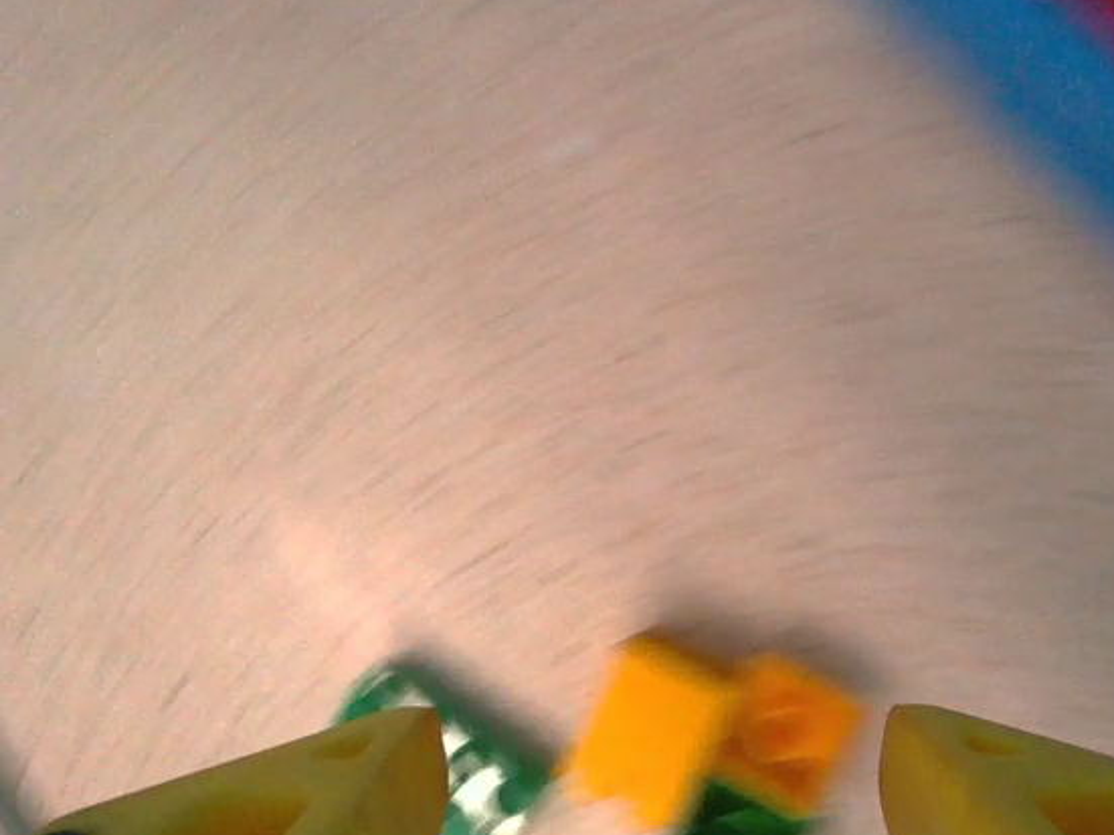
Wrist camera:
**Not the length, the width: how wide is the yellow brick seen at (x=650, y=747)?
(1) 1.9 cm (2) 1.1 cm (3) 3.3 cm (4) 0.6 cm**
3

